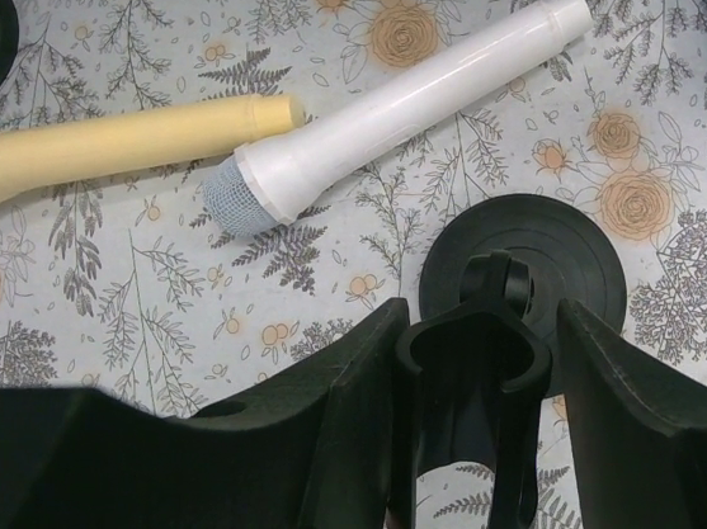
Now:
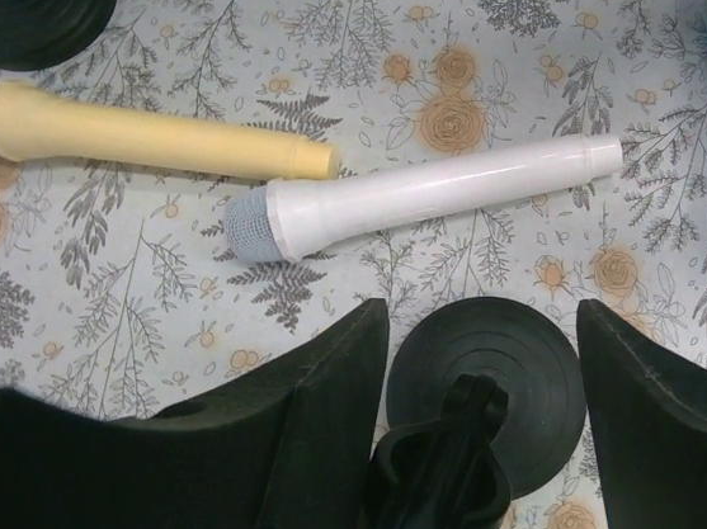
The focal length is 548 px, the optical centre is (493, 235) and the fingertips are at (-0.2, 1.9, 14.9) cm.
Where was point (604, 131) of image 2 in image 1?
out of view
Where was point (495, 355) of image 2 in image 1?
[518, 251]
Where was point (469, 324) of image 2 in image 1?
[482, 229]
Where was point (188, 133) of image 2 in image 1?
[138, 127]
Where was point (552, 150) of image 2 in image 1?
[513, 27]
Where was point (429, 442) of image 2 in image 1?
[454, 331]
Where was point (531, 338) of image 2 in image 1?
[549, 225]
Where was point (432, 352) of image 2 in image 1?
[453, 267]
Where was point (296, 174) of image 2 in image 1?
[261, 134]
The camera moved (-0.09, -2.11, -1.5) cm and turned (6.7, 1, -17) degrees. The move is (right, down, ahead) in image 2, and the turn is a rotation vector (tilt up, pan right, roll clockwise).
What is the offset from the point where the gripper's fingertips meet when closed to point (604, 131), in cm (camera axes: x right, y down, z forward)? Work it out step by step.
Same point in image 1: out of view, so can't triangulate
Estimated depth ≈ 35.5 cm
Right of the camera = (x − centre x) × depth ÷ focal length = (604 − 493) × 35.5 ÷ 548 = 7.2 cm
Down from the camera = (y − centre y) × depth ÷ focal length = (131 − 235) × 35.5 ÷ 548 = -6.7 cm
Offset = (right, down, depth) − fingertips = (7.2, -6.7, 35.5) − (-0.2, 1.9, 14.9) = (7.4, -8.6, 20.6) cm
Would the fingertips close on that exact spot? no
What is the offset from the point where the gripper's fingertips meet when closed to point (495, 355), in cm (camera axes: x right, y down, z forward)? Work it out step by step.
Same point in image 1: (518, 251)
Lens distortion: small
With the camera's turn undone = (518, 251) rotated by (-6.7, -1, 17) degrees = (493, 320)
Shift in y = 320 − 355 = -35 px
Pixels from centre = 320 − 235 = 85 px
Depth = (focal length × move down − pixels from centre × move ahead) ÷ shift = (548 × (-2.11) − 85 × (-1.5)) ÷ (-35) = (-1156.28 − (-127.5)) ÷ (-35) = -1028.78 ÷ (-35) = 29.4 cm
Right of the camera = (x − centre x) × depth ÷ focal length = (495 − 493) × 29.4 ÷ 548 = 0.1 cm
Down from the camera = (y − centre y) × depth ÷ focal length = (355 − 235) × 29.4 ÷ 548 = 6.4 cm
Offset = (right, down, depth) − fingertips = (0.1, 6.4, 29.4) − (-0.2, 1.9, 14.9) = (0.3, 4.5, 14.5) cm
Would the fingertips close on that exact spot? no
